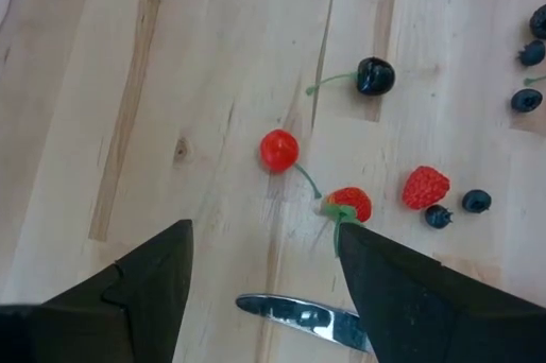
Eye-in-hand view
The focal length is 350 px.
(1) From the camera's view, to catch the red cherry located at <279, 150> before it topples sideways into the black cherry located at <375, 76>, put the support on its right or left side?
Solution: Right.
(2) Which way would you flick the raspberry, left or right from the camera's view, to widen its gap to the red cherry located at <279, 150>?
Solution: Right.
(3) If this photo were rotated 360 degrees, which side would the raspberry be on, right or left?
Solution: Right.
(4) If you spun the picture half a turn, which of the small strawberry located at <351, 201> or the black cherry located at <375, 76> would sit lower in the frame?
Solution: The black cherry.
